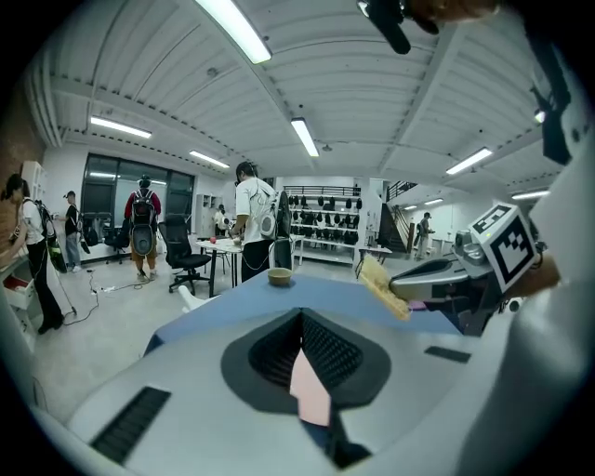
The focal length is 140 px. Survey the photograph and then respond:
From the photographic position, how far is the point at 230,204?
486.2 centimetres

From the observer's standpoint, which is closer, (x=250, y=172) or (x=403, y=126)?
(x=250, y=172)

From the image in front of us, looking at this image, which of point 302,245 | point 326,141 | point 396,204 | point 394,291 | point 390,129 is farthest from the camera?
point 396,204

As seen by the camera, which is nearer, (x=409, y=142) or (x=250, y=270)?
(x=250, y=270)

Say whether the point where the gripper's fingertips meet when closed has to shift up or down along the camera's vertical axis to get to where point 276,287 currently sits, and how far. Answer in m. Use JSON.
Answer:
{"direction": "down", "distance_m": 0.148}

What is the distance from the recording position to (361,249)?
260.5cm

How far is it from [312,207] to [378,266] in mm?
3385

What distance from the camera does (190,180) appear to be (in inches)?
150.91

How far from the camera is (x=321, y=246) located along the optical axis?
13.785 feet

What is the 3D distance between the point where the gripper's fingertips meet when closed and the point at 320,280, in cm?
57.4

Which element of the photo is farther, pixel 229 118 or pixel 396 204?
pixel 396 204

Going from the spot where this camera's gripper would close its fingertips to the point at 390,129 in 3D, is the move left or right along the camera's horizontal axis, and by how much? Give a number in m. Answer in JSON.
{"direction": "right", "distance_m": 1.565}

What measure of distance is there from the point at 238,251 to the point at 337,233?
2.593 metres

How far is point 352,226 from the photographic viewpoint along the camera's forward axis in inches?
127.21

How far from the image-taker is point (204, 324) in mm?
281

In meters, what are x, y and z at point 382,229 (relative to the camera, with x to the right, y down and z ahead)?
(3.068, -0.316, 4.554)

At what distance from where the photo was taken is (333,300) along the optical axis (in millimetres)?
478

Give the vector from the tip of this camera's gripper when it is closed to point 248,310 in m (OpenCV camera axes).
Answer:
(-0.149, 0.162, 0.264)

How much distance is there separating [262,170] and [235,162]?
3.212 feet

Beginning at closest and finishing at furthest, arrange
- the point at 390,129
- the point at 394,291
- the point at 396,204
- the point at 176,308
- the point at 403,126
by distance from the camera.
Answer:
1. the point at 394,291
2. the point at 176,308
3. the point at 403,126
4. the point at 390,129
5. the point at 396,204

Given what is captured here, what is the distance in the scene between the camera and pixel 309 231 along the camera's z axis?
3.531 m

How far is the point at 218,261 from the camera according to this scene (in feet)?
9.307

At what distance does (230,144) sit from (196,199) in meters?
2.278

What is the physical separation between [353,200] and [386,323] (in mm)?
3181

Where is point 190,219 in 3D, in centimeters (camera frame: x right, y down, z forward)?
(-359.9, -61.3, 405.5)

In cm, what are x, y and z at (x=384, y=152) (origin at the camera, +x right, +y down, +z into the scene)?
(191.7, -186.5, 249.7)

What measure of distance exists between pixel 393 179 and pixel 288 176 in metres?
3.007
